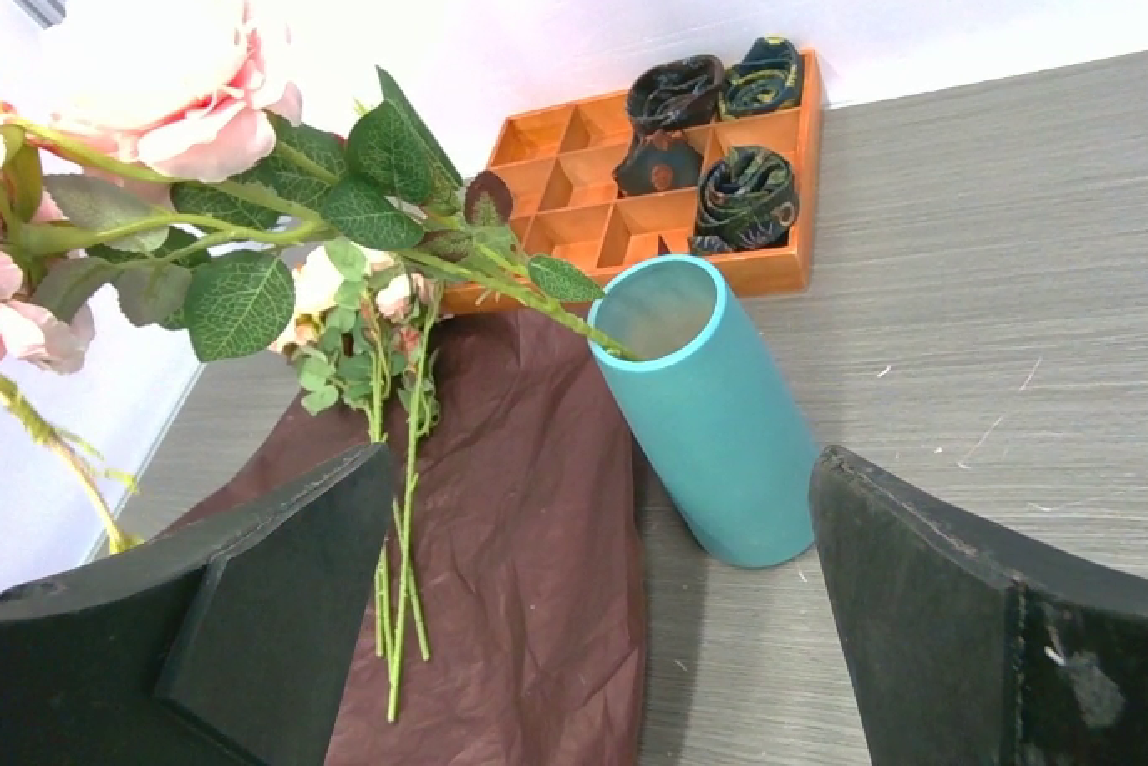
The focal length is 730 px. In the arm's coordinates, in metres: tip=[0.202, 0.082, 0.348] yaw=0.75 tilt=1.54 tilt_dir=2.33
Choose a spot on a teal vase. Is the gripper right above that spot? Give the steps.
Teal vase: at (719, 423)
Spot straight below the gripper: (838, 755)
Offset right in the image ≈ -0.010 m
Offset up in the image ≈ 0.119 m
Image right, in the arm's axes = (cos(yaw), sin(yaw)) = (cos(0.75), sin(0.75)) = (0.732, 0.682)
Image up, in the arm's axes = (-sin(yaw), cos(yaw)) = (-0.682, 0.732)
Move = offset right * image right + offset up * image up = -0.010 * (0.732, 0.682) + 0.119 * (-0.682, 0.732) = (-0.088, 0.080) m
Goal = tip + move = (0.202, 0.082) + (-0.088, 0.080) = (0.114, 0.162) m
Distance to move = sqrt((-0.088)^2 + 0.080^2) = 0.119 m
Lined up (within 0.02 m)? 0.119 >= 0.02, so no
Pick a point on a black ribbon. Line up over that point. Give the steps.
Black ribbon: at (749, 198)
Spot straight below the gripper: (838, 755)
Offset right in the image ≈ 0.017 m, ignoring height (the point only appears left of the landing spot because of the viewpoint)
Offset up in the image ≈ 0.371 m
Image right, in the arm's axes = (cos(yaw), sin(yaw)) = (cos(0.75), sin(0.75)) = (0.732, 0.682)
Image up, in the arm's axes = (-sin(yaw), cos(yaw)) = (-0.682, 0.732)
Move = offset right * image right + offset up * image up = 0.017 * (0.732, 0.682) + 0.371 * (-0.682, 0.732) = (-0.241, 0.283) m
Goal = tip + move = (0.202, 0.082) + (-0.241, 0.283) = (-0.039, 0.365) m
Distance to move = sqrt((-0.241)^2 + 0.283^2) = 0.372 m
Already lined up (within 0.02 m)? 0.372 >= 0.02, so no
